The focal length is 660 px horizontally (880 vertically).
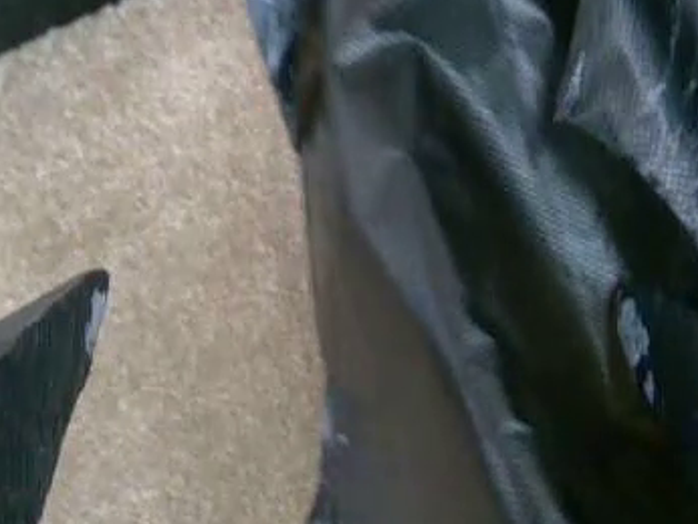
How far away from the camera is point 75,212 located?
42.4 cm

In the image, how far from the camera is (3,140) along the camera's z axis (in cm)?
43.8

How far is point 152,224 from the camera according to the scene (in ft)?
1.398

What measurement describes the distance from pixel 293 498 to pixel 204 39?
26.0 cm

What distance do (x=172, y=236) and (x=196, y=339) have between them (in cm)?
5.8

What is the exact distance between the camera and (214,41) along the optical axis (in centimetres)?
47.9

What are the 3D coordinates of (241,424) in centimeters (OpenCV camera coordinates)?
(-6.5, 7.3, 38.6)

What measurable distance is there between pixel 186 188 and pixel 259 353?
0.337 ft

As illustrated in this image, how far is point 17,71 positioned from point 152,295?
17.1 cm

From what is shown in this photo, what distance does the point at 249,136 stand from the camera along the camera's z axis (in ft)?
1.486

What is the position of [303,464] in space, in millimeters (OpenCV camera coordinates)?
(-27, 89, 381)

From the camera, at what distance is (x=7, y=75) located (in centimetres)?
45.6

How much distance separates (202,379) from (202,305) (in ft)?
0.123

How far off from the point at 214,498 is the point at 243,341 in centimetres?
7.4

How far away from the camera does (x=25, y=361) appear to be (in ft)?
0.312

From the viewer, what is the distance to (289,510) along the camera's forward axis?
371 millimetres

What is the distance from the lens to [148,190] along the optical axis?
434 mm

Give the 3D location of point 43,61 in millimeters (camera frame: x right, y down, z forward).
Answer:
(-221, -109, 461)
